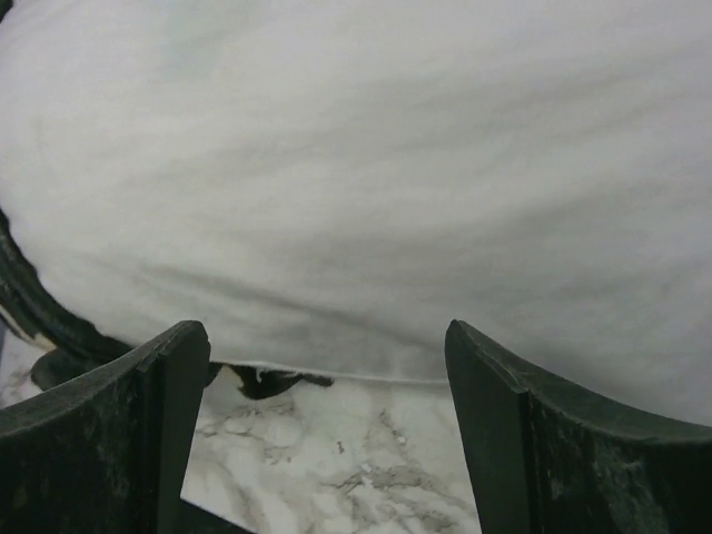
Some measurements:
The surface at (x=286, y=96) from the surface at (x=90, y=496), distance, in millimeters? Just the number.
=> 126
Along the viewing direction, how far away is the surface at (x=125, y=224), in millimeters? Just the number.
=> 199
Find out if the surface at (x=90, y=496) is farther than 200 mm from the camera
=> nope
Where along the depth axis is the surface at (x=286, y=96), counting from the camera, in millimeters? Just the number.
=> 159
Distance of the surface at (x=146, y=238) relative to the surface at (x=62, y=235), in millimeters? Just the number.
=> 64
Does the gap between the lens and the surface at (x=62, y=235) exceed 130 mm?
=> yep
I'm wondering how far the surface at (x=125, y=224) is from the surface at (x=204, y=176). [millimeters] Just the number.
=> 50
